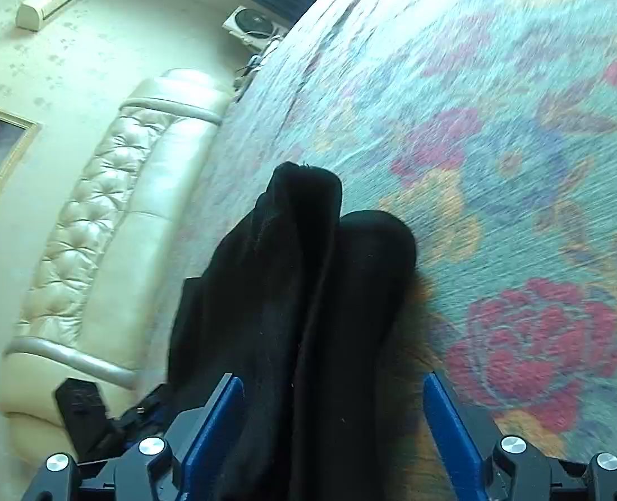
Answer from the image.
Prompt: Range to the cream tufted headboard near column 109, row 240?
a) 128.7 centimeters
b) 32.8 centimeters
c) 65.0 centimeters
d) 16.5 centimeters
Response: a) 128.7 centimeters

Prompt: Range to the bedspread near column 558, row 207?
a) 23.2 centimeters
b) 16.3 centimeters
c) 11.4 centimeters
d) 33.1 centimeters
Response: c) 11.4 centimeters

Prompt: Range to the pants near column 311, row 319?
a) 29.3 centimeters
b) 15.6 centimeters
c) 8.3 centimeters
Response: b) 15.6 centimeters

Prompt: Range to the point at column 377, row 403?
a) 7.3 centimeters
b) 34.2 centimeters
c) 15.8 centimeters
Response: c) 15.8 centimeters

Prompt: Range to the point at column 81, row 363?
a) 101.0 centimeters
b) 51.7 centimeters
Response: a) 101.0 centimeters

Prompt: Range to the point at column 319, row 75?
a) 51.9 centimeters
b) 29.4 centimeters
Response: a) 51.9 centimeters

